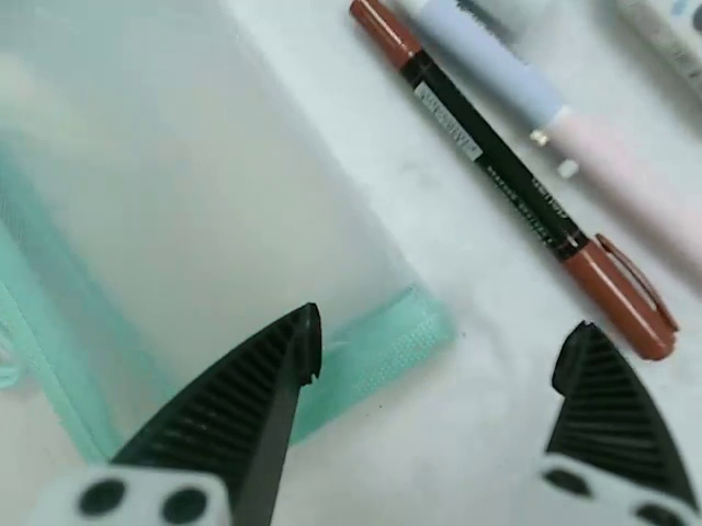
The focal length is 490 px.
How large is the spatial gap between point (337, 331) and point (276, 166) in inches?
2.52

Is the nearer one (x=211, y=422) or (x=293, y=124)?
(x=211, y=422)

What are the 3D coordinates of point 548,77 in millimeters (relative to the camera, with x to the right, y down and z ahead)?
(59, -59, 157)

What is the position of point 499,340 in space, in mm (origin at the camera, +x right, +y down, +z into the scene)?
(47, 26, 170)

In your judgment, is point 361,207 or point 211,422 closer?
point 211,422

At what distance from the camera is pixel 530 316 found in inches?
6.52

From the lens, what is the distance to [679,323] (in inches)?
6.15

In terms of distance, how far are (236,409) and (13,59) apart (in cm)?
18.7

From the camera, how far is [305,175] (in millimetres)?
175

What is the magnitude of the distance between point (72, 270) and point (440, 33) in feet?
0.559

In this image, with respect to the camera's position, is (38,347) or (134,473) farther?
(38,347)

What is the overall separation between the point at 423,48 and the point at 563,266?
8.4 centimetres

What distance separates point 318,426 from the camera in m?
0.183

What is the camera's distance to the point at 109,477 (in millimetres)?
73

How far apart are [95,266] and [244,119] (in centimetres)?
8.9

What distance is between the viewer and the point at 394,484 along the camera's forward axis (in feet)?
0.613

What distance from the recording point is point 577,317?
162mm

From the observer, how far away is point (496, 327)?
0.169 metres

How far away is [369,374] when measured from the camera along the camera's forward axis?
172 mm

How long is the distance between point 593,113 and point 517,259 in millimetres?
51

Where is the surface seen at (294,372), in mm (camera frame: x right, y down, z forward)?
(-16, 26, 117)
